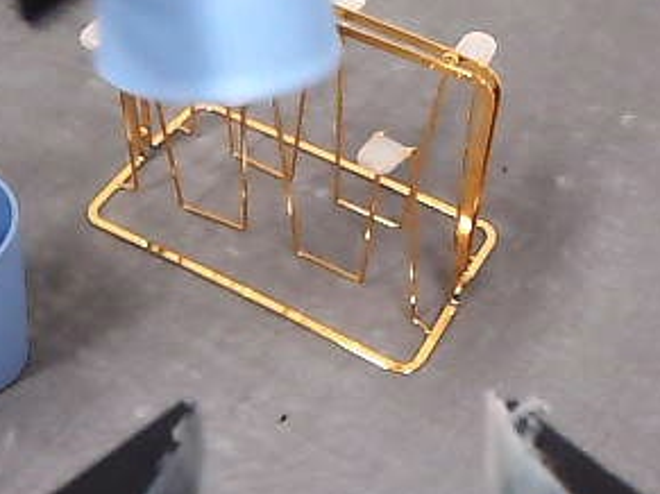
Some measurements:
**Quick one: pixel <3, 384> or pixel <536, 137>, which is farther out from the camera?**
pixel <536, 137>

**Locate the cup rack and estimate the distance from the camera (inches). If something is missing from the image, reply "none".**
<305, 175>, 25.7 in

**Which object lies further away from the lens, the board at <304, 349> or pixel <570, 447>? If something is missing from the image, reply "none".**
none

